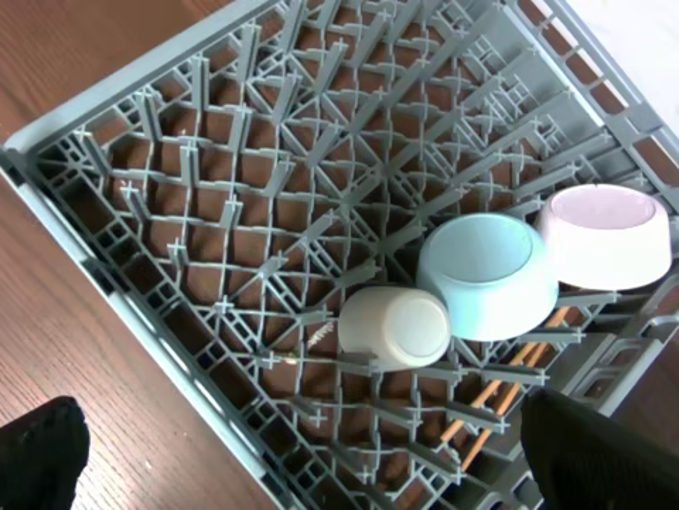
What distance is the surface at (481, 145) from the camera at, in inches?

20.0 inches

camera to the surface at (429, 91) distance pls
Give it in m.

0.503 metres

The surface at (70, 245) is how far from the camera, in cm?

29.4 centimetres

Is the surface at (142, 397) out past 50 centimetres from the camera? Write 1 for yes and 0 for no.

0

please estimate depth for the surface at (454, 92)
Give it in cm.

50.6 centimetres

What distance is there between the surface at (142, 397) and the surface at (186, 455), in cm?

6.2 centimetres

